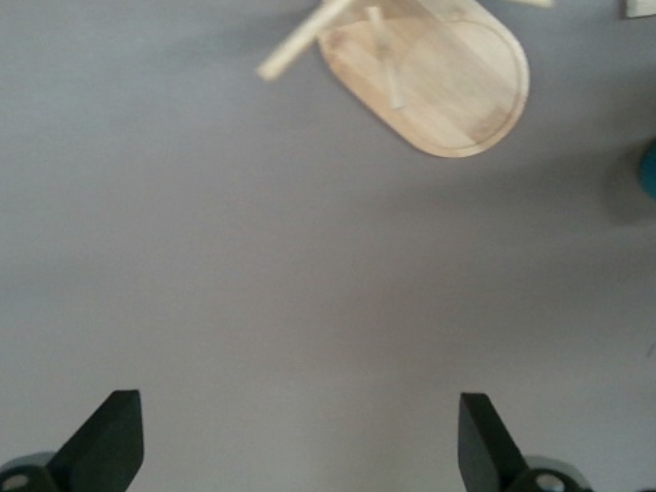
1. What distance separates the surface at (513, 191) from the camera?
55.1 cm
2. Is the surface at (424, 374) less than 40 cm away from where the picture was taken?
No
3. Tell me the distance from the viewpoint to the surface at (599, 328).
60.0 cm
